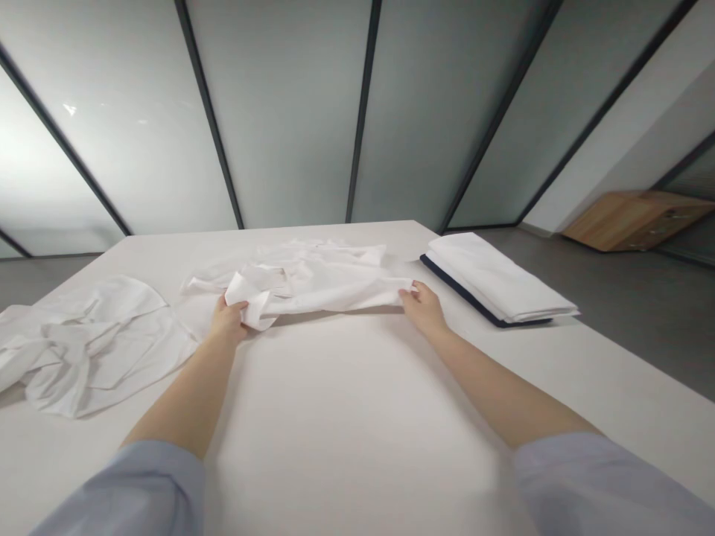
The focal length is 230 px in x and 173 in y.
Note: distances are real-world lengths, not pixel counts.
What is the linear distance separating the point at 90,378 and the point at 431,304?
2.009 feet

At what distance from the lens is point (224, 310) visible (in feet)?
1.26

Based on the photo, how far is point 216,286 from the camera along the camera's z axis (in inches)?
19.20

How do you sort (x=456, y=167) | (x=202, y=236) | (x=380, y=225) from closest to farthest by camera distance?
1. (x=202, y=236)
2. (x=380, y=225)
3. (x=456, y=167)

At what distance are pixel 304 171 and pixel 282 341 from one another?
185.6 cm

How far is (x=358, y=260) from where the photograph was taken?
2.294 ft

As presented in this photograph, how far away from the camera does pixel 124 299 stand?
45.1cm

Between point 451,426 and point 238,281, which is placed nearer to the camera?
point 451,426

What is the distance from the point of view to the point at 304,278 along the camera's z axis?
0.56 meters

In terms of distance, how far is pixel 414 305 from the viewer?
0.46m

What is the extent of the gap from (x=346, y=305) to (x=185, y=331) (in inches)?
13.18

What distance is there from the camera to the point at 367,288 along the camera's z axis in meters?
0.49

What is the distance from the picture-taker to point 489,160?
216.4cm

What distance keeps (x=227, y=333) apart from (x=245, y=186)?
182.0 cm

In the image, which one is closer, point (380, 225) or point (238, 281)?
point (238, 281)

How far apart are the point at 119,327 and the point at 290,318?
1.166 ft

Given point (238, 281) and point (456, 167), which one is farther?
point (456, 167)

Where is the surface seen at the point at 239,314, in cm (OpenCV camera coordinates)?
(-21.9, 11.7, 40.0)

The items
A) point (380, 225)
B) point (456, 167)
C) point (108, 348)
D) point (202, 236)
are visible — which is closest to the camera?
point (108, 348)

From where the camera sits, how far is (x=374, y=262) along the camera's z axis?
652mm

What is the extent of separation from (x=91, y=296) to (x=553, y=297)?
102.9cm

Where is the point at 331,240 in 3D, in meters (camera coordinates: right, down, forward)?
(-0.092, -0.132, 0.834)

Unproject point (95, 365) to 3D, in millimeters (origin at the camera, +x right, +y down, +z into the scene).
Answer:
(-453, 230, 310)
